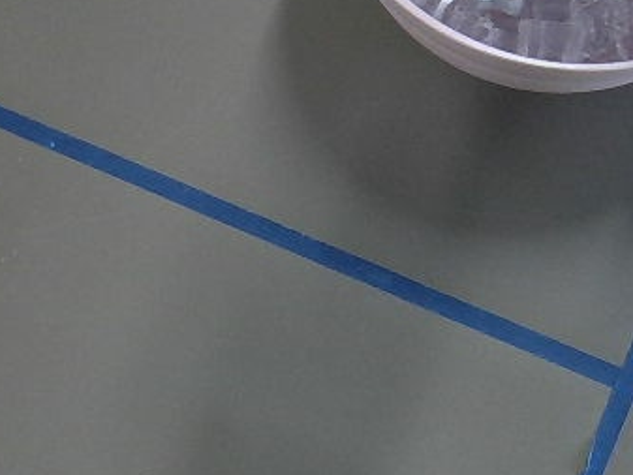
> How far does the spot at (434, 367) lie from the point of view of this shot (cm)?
It's 38.5 cm away.
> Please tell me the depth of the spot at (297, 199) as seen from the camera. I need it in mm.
It's about 406 mm away.
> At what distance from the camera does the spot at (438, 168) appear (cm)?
Around 40.3 cm.
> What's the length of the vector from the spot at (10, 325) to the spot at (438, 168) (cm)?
Straight line: 21.0 cm.
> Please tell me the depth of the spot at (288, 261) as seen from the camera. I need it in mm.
The camera is 401 mm from the spot at (288, 261).
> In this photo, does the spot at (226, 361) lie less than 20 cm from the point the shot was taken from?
No.
